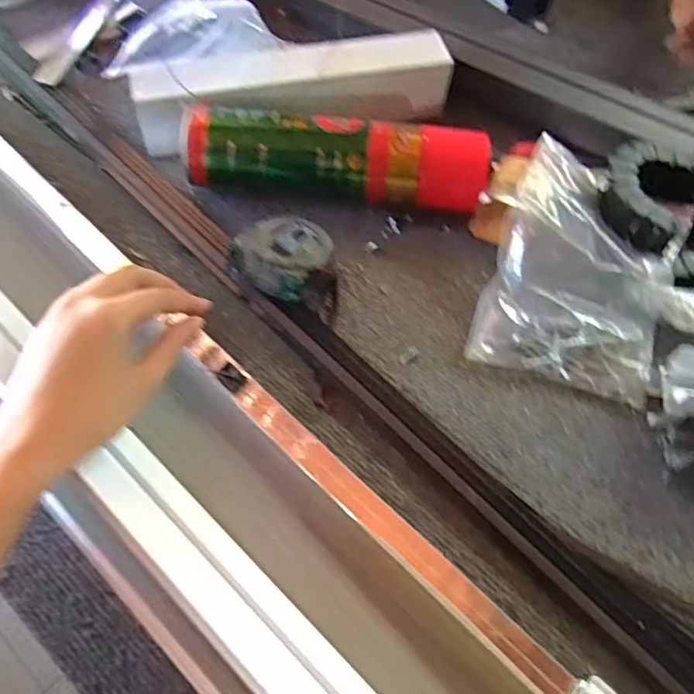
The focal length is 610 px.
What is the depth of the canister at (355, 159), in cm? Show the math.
Endpoints: (183, 140), (490, 175)
Real size: about 25.9 cm
Size in the image = sqrt((490 - 183)^2 + (175 - 140)^2) = 309 px
Depth = focal length * real size / size in the image = 610 * 25.9 / 309 = 51.1 cm
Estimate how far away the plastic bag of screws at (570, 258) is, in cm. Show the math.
Endpoints: (550, 135), (483, 364)
Real size: about 18.8 cm
Size in the image = sqrt((550 - 483)^2 + (364 - 135)^2) = 239 px
Depth = focal length * real size / size in the image = 610 * 18.8 / 239 = 48.0 cm
